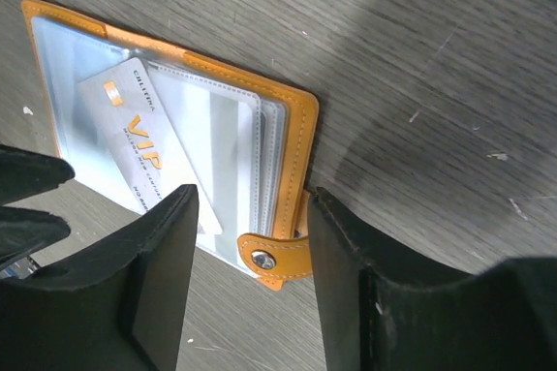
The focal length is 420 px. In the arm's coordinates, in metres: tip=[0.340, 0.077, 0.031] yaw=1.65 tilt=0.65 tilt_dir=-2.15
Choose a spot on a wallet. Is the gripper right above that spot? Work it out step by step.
Wallet: at (241, 118)
Spot straight below the gripper: (268, 177)
Gap right in the picture ≈ -0.010 m
Gap up in the picture ≈ 0.023 m
Picture right, in the arm's axes = (cos(yaw), sin(yaw)) = (cos(1.65), sin(1.65)) = (-0.079, 0.997)
Picture up, in the arm's axes = (-sin(yaw), cos(yaw)) = (-0.997, -0.079)
Move = gap right * picture right + gap up * picture up = -0.010 * (-0.079, 0.997) + 0.023 * (-0.997, -0.079) = (-0.022, -0.012) m
Goal = tip + move = (0.340, 0.077) + (-0.022, -0.012) = (0.318, 0.065) m
Length of the move = sqrt((-0.022)^2 + (-0.012)^2) = 0.025 m
Lined up (within 0.02 m)? 0.025 >= 0.02, so no
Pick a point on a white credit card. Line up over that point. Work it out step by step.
White credit card: at (122, 102)
Spot straight below the gripper: (268, 177)
Gap right in the picture ≈ -0.074 m
Gap up in the picture ≈ 0.015 m
Picture right, in the arm's axes = (cos(yaw), sin(yaw)) = (cos(1.65), sin(1.65)) = (-0.079, 0.997)
Picture up, in the arm's axes = (-sin(yaw), cos(yaw)) = (-0.997, -0.079)
Move = gap right * picture right + gap up * picture up = -0.074 * (-0.079, 0.997) + 0.015 * (-0.997, -0.079) = (-0.009, -0.075) m
Goal = tip + move = (0.340, 0.077) + (-0.009, -0.075) = (0.331, 0.002) m
Length of the move = sqrt((-0.009)^2 + (-0.075)^2) = 0.076 m
Already lined up (within 0.02 m)? 0.076 >= 0.02, so no
